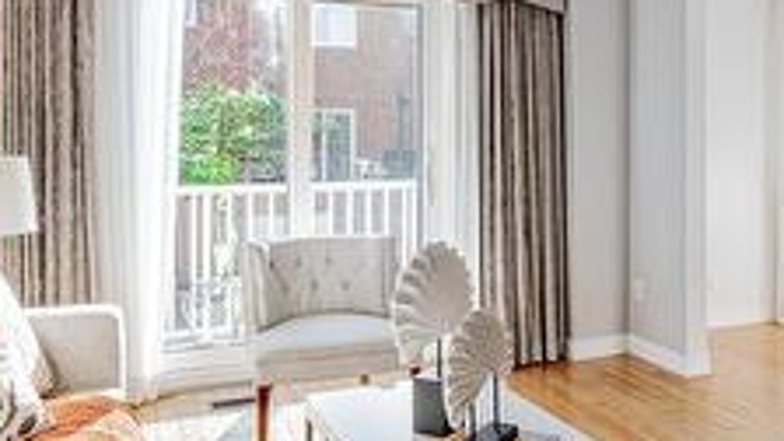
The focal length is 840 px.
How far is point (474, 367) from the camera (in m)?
1.87
